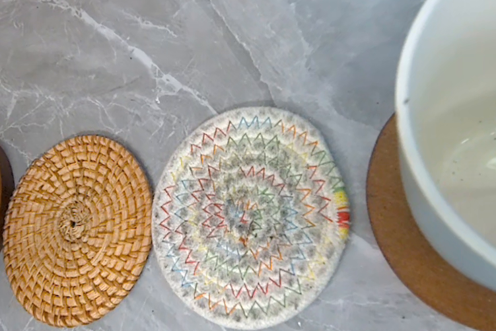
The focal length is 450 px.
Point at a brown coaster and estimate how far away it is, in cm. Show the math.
Location: (79, 215)
Edge pixels: (76, 326), (79, 137)
Size in the image = √((79 − 76)² + (326 − 137)²) = 189 px
Real size ≈ 10.6 cm
Depth = focal length × real size ÷ size in the image = 450 × 10.6 ÷ 189 = 25.2 cm
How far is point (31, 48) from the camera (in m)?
0.32
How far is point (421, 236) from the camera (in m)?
0.19
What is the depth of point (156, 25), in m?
0.28
